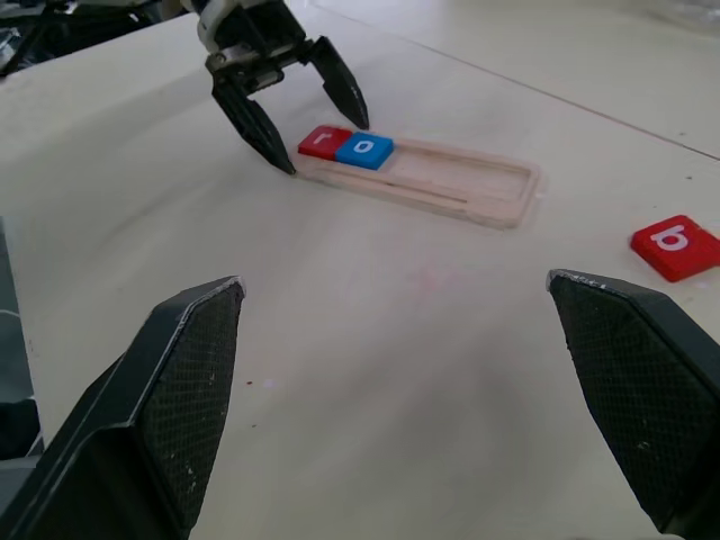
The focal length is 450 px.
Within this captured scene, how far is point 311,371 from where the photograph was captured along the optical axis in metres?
0.198

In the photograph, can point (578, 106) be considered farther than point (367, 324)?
Yes

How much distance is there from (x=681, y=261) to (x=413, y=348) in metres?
0.128

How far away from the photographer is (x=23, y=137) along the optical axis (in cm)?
43.8

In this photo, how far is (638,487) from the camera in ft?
0.233

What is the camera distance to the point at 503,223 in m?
0.238

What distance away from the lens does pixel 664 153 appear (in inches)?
9.95

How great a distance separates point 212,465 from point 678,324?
0.261 ft

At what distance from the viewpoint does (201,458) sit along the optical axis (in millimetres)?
72

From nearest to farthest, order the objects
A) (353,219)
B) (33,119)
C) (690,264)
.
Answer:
(690,264), (353,219), (33,119)

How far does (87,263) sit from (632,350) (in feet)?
0.992

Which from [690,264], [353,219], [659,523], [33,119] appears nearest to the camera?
[659,523]

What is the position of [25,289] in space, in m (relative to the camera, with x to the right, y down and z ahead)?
(-0.208, 0.013, 0.277)

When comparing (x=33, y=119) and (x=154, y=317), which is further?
(x=33, y=119)

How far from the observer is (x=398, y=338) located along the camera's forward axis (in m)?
0.200

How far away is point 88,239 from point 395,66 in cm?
28.3

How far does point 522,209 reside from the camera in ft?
0.793

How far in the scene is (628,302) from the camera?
7.4cm

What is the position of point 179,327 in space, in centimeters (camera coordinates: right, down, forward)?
(-2.8, 0.9, 7.0)

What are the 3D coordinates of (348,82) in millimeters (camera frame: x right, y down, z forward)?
(-4, -130, 307)

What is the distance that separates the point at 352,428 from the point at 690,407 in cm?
13.2

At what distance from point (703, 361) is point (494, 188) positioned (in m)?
0.208

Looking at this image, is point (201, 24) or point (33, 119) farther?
point (33, 119)
